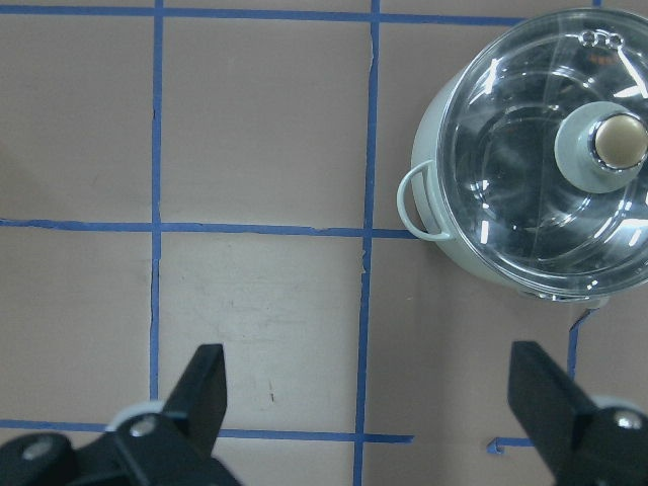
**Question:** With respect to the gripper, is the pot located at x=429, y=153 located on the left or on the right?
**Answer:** right

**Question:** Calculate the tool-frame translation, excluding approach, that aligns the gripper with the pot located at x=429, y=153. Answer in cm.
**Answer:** right 6.7 cm and up 6.1 cm

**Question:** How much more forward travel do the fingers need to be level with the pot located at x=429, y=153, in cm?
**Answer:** ~27.4 cm

